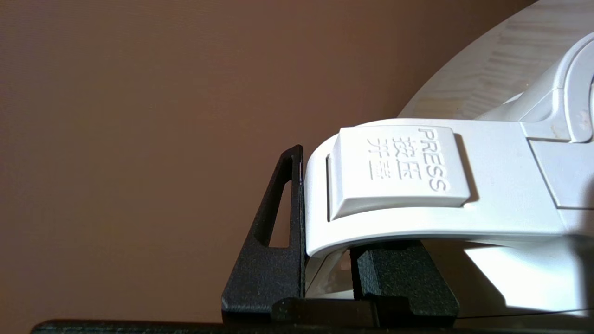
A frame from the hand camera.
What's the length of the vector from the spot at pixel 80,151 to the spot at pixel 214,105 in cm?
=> 17.2cm
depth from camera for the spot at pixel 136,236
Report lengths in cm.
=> 42.0cm
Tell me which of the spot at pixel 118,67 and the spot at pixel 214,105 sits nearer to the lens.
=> the spot at pixel 118,67
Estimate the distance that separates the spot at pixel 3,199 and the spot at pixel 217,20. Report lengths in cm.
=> 33.2cm
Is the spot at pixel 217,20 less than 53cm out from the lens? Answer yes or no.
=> yes
